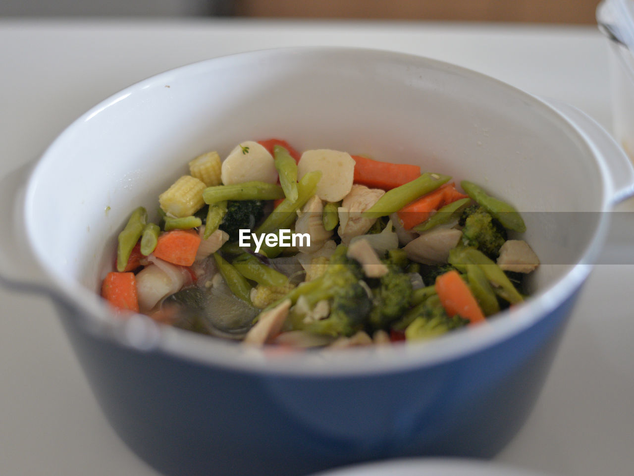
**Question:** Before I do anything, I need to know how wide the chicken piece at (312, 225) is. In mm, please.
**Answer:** I'd estimate 16 mm.

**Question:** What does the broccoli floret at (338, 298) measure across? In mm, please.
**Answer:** Around 32 mm across.

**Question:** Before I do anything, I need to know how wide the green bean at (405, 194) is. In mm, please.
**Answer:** Approximately 8 mm.

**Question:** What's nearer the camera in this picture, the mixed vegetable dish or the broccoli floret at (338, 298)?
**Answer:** It's the broccoli floret.

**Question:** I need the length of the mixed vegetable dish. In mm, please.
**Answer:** Probably 176 mm.

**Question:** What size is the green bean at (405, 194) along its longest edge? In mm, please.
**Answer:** My estimate is 40 mm.

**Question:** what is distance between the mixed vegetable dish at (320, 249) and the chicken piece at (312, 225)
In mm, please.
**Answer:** Best guess: 11 mm.

